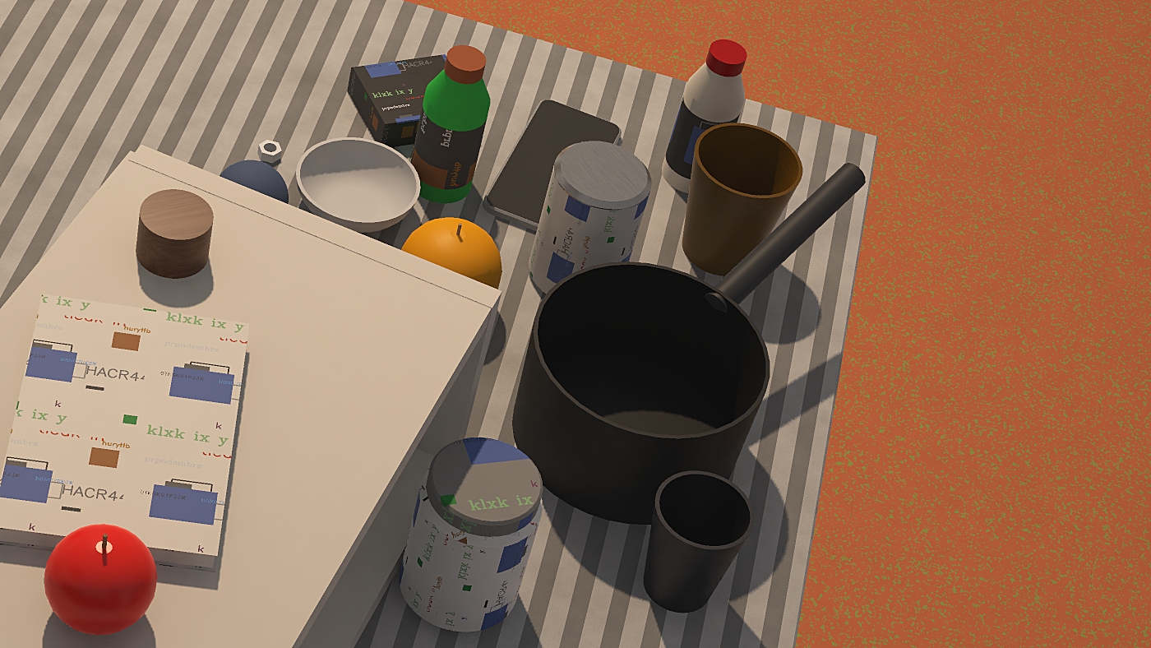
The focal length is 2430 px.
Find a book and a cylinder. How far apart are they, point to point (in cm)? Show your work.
Book: pixel (124, 428), depth ≈ 142.9 cm
Cylinder: pixel (174, 233), depth ≈ 152.2 cm
Offset across the image ≈ 11.9 cm
Depth offset = 152.2 − 142.9 = 9.3 cm
Distance = √(offset across the image² + depth offset²) = √(11.9² + 9.3²) = 15.1 cm
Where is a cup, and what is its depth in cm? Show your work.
Pixel: (730, 212)
Edges: (691, 261), (766, 130)
Span in the image = √((766 − 691)² + (261 − 130)²) = 151 px
Actual span ≈ 11.8 cm
Distance from the camera = focal length × actual span / span in the image = 2430 × 11.8 / 151 = 189.9 cm
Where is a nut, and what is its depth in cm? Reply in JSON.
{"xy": [267, 148], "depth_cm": 190.1}
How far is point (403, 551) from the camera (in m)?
1.629
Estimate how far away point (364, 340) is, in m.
1.539
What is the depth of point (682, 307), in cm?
177.7
